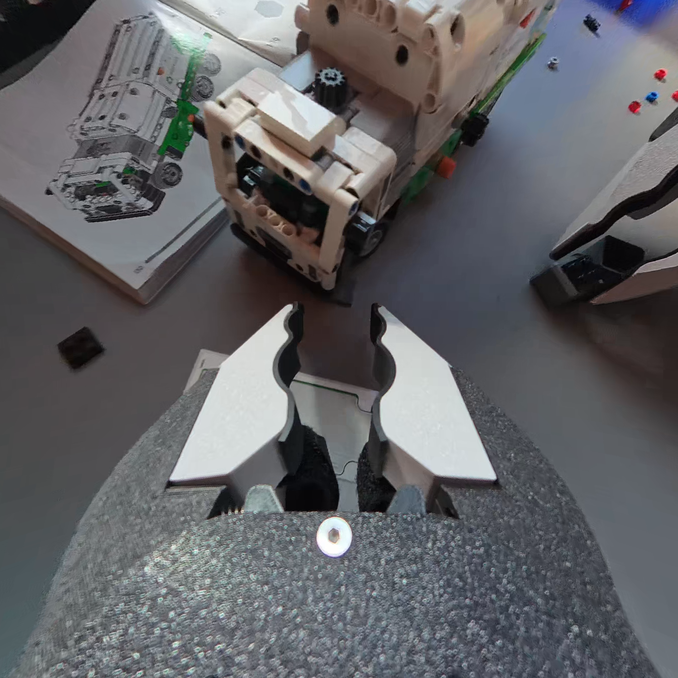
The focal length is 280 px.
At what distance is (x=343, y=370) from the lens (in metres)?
0.16

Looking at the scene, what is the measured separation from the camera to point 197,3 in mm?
218

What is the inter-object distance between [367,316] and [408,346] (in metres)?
0.07

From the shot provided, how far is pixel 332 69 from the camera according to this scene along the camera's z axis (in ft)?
0.35

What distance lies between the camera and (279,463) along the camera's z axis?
2.74 inches

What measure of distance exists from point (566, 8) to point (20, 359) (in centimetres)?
51.0

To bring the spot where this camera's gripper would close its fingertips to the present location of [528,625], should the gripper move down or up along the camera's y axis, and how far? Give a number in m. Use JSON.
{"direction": "down", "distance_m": 0.055}

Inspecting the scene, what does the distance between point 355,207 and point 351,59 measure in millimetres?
66

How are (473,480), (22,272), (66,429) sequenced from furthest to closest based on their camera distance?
1. (22,272)
2. (66,429)
3. (473,480)

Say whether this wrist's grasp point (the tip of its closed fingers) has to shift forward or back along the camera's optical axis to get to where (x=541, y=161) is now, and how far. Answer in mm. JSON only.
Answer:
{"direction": "forward", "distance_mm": 58}

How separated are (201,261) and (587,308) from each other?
240 millimetres

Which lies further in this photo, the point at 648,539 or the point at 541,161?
the point at 541,161

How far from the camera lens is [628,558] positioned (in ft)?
0.46

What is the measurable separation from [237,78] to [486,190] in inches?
7.51

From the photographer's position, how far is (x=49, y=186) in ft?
0.56

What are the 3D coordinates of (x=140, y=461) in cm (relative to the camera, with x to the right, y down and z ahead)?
(-4.6, 2.8, 6.6)

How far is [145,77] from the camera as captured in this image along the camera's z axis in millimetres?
196

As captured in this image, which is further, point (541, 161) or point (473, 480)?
point (541, 161)

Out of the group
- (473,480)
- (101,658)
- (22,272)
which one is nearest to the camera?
(101,658)

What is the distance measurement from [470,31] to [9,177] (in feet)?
0.84

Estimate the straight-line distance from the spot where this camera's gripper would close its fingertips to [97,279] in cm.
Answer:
14.0

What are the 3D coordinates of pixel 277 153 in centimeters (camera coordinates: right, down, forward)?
(-2.2, -6.6, 10.1)

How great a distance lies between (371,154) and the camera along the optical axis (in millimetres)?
104

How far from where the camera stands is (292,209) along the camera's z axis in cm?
12.6

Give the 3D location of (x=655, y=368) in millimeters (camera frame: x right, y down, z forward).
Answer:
(189, 17, 169)

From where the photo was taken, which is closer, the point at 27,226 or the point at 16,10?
the point at 27,226

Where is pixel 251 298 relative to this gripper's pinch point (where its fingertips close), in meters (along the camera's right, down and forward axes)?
(-0.051, -0.009, 0.014)
